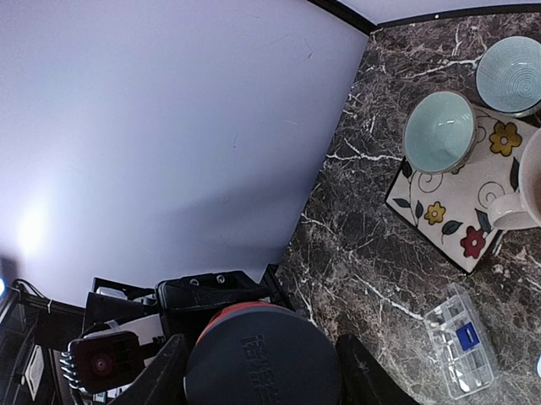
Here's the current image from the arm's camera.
Find the real distance, not the image one, between the spot at 263,116 and the spot at 303,94. Tell me briefly. Answer: Best guess: 11.7 cm.
Find the real distance, not the image one, between the spot at 256,203 and the spot at 142,96. Tell me briefly. Answer: Best guess: 38.7 cm.
Find the real distance, not the image one, between the spot at 260,209 and the spot at 62,35. Tell me briefly. Answer: Best guess: 66.3 cm.
Say the depth of the spot at 263,116. Tell me briefly. Answer: I'd estimate 67.3 cm.
Need depth of the spot at 256,203 from the camera. Tell me briefly. Answer: Close to 74.9 cm.
Where along the depth axis is the spot at 62,35, counting from the camera? Tell me briefly. Answer: Somewhere near 46.9 cm.
